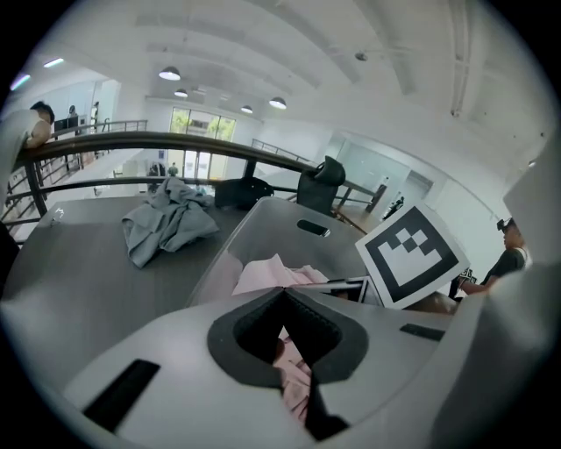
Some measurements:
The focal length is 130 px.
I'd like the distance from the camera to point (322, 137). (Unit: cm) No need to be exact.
330 centimetres
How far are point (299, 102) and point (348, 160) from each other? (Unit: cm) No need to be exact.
251 centimetres
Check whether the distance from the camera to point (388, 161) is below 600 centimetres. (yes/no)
Yes
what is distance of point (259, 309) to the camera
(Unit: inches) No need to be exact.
3 inches
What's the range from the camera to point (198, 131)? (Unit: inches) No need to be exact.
162 inches
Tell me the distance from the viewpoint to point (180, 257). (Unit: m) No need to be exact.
0.27 metres
